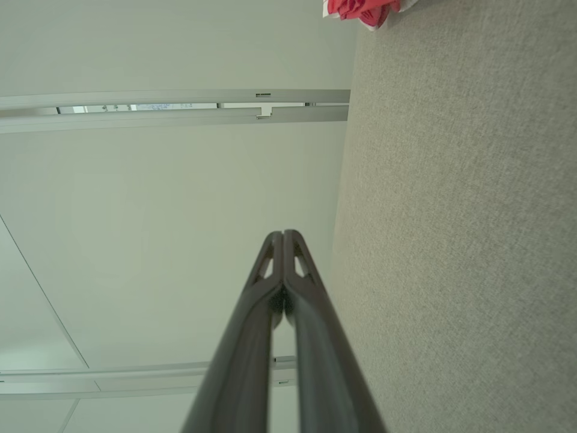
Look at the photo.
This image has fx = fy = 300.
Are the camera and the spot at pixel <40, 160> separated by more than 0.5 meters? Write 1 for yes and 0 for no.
1
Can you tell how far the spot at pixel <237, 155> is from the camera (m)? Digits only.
0.771
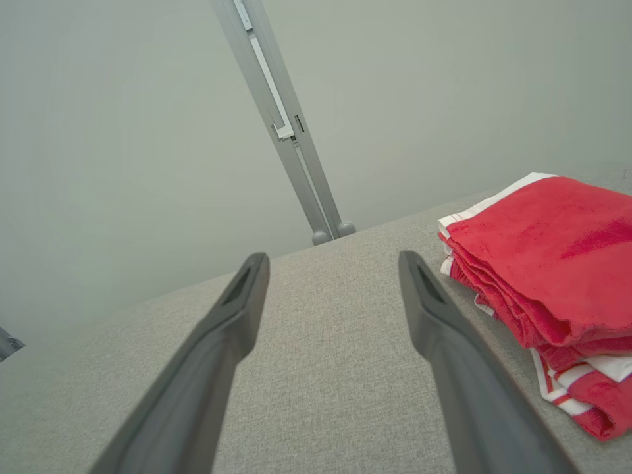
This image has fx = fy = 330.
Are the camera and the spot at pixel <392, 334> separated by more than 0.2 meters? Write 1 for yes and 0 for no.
1
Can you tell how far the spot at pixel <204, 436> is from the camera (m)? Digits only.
0.063
